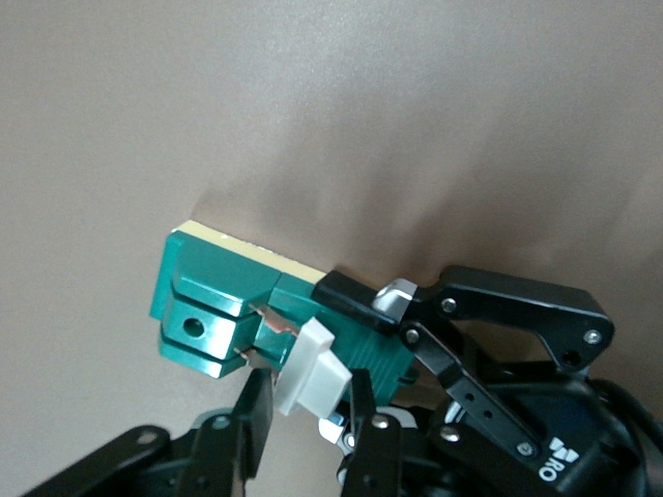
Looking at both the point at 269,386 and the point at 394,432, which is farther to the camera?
the point at 269,386

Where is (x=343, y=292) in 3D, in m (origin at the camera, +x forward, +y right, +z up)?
(0.161, 0.004, -0.017)

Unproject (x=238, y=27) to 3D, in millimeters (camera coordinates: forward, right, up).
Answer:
(165, -40, 92)

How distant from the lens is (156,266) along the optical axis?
7.97 inches

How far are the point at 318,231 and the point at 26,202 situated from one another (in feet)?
0.485

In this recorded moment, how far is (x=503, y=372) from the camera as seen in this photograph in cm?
15.5

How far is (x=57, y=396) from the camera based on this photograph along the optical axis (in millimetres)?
235

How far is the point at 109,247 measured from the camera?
0.202 metres

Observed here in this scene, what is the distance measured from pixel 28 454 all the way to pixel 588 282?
1.110ft

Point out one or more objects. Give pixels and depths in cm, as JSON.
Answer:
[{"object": "switch", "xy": [217, 280], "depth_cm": 15.7}]

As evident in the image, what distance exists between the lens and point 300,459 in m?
0.232

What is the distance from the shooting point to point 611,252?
0.582 feet

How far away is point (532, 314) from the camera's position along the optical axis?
0.436 ft

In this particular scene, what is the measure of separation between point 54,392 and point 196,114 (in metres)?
0.188

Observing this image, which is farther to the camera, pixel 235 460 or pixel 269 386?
pixel 269 386

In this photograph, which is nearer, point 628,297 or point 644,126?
point 644,126

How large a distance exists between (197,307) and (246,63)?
0.103 meters

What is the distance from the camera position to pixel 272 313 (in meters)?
0.166
